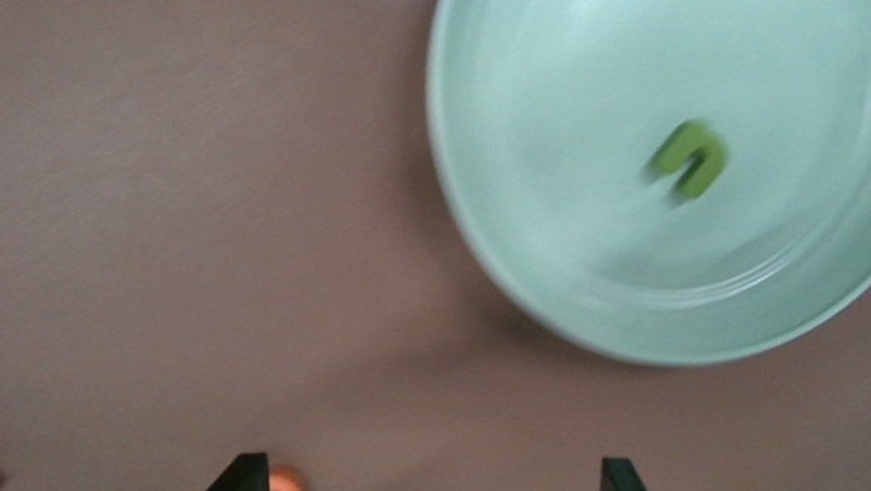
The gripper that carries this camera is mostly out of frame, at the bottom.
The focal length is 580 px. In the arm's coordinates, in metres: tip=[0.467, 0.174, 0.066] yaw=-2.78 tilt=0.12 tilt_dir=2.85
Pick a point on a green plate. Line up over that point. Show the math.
Green plate: at (689, 100)
Going straight down, the gripper lands at: (432, 375)
Error right in the image ≈ 0.101 m
Error up in the image ≈ 0.108 m
Image right, in the arm's axes = (cos(yaw), sin(yaw)) = (cos(-2.78), sin(-2.78)) = (-0.935, -0.354)
Image up, in the arm's axes = (-sin(yaw), cos(yaw)) = (0.354, -0.935)
Move = error right * image right + error up * image up = 0.101 * (-0.935, -0.354) + 0.108 * (0.354, -0.935) = (-0.056, -0.137) m
Target = tip + move = (0.467, 0.174) + (-0.056, -0.137) = (0.411, 0.037) m
Distance to move = sqrt((-0.056)^2 + (-0.137)^2) = 0.148 m
Lined up before the move (within 0.02 m)? 0.148 >= 0.02, so no
